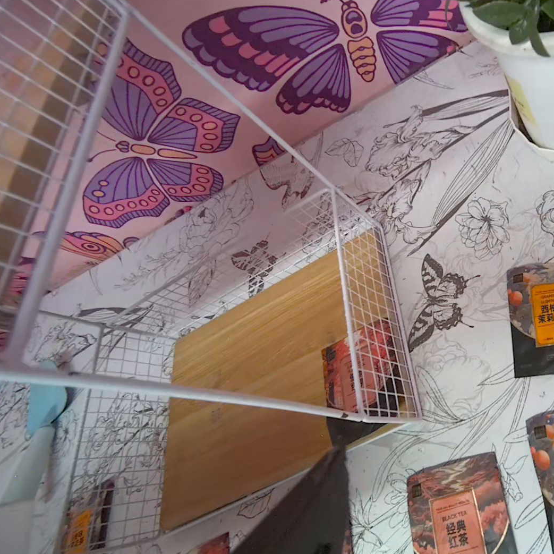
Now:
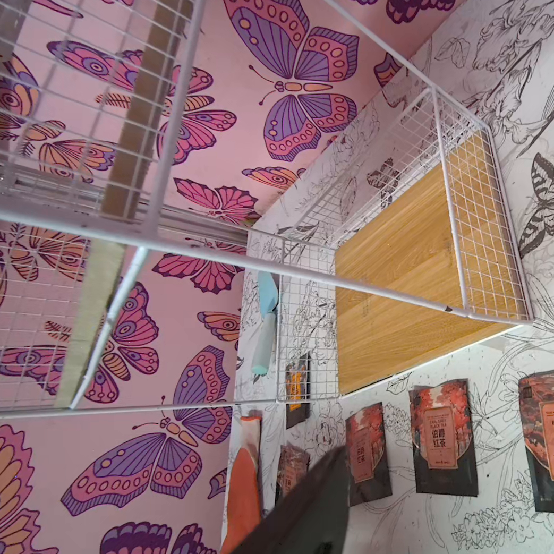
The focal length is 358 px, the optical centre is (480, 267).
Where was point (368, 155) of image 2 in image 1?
[236, 234]
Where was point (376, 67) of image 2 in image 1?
[256, 147]
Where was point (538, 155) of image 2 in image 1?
[428, 256]
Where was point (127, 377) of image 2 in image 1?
out of view
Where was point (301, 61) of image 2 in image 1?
[161, 126]
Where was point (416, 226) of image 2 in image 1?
[295, 315]
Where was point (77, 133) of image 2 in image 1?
out of view
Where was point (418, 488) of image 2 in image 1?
out of view
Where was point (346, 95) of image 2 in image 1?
[213, 168]
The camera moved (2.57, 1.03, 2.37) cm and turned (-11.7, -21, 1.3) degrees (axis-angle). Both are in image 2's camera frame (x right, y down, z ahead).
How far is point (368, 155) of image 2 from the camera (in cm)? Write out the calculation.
Match in image 1: (236, 234)
Lens distortion: small, but non-square pixels can throw off triangulation
Depth ≈ 52.9 cm
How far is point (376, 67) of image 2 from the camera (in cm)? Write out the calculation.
Match in image 1: (256, 147)
Lens distortion: small, but non-square pixels can throw off triangulation
Depth ≈ 54.1 cm
